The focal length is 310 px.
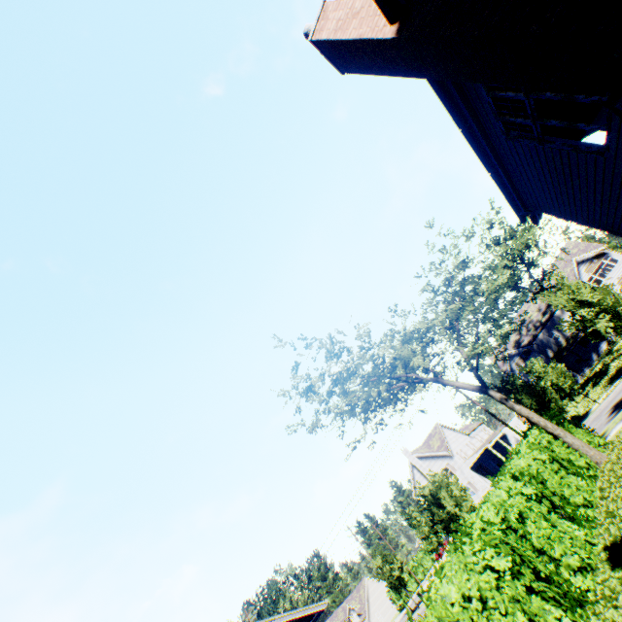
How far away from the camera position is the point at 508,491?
29.7 feet

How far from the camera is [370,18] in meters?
4.80

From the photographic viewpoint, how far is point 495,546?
23.1 ft

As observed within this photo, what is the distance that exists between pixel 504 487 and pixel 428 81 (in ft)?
36.1

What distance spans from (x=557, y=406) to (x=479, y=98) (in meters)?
22.1

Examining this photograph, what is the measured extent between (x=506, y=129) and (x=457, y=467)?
5237 cm

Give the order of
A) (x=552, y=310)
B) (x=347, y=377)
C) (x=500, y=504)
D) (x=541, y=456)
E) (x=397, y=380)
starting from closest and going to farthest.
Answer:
(x=500, y=504) < (x=541, y=456) < (x=347, y=377) < (x=397, y=380) < (x=552, y=310)

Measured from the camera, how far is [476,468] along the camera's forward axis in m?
47.5

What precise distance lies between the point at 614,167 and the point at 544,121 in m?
1.91

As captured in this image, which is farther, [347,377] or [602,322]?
[602,322]

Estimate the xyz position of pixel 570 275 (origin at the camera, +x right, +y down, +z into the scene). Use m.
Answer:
(36.02, -4.92, 43.09)

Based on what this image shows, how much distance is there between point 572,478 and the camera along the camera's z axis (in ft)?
38.2

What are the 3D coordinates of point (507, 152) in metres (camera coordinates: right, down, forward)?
(5.07, -4.10, 8.02)

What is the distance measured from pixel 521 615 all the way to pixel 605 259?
55420mm

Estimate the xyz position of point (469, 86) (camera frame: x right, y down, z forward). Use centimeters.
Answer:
(304, -431, 596)

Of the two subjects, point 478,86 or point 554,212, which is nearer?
point 478,86

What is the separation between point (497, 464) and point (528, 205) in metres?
50.1

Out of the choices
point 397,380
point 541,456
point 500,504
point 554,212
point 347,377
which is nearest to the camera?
point 500,504

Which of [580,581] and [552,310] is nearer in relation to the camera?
[580,581]

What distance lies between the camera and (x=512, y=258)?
120 ft

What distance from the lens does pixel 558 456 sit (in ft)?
40.1

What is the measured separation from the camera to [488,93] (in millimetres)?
5918

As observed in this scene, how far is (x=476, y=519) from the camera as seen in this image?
8.95 m
